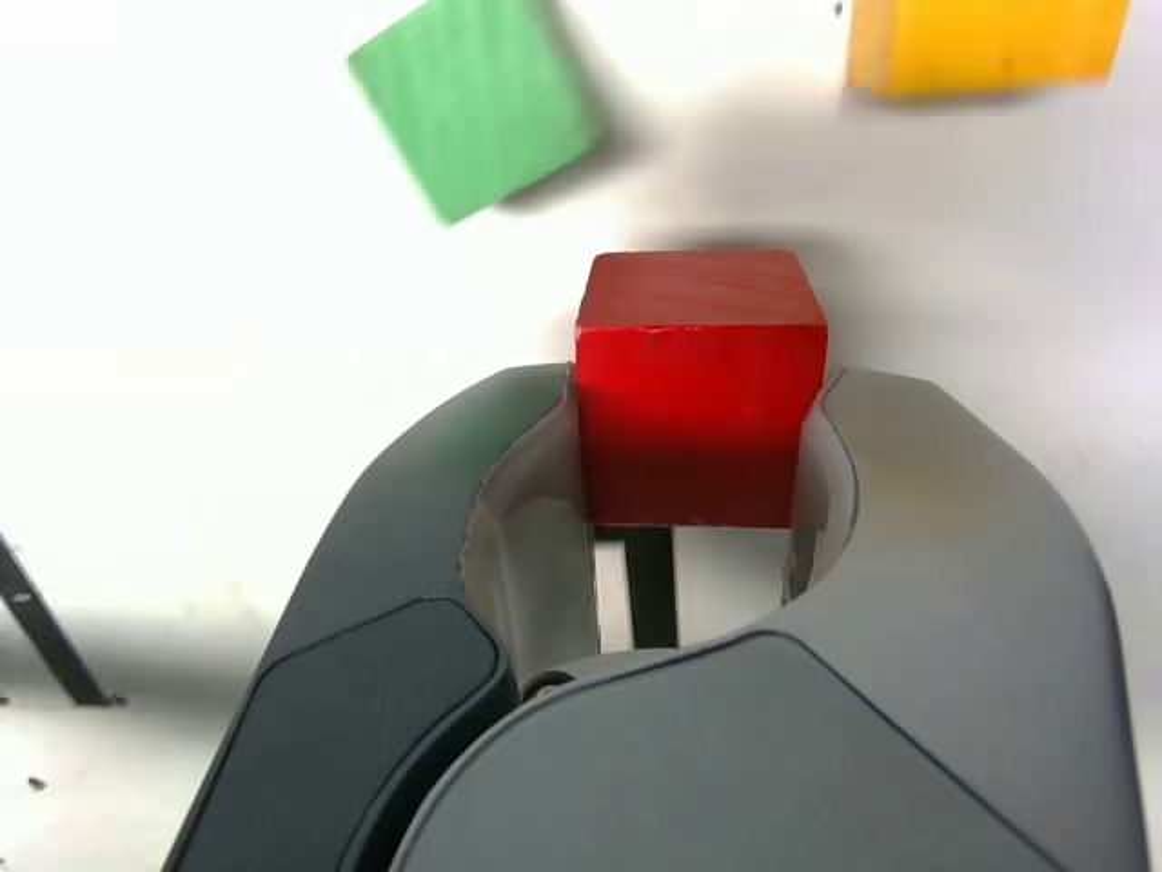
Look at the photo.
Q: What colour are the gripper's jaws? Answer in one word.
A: Grey
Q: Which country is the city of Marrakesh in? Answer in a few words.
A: Morocco
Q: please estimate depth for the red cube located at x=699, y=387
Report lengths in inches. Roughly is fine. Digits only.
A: 4
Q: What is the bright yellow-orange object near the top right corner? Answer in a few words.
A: A yellow-orange block
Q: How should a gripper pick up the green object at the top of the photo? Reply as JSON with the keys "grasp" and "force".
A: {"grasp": "turn the jaws to line up with two opposite flat sides", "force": "gentle but firm"}
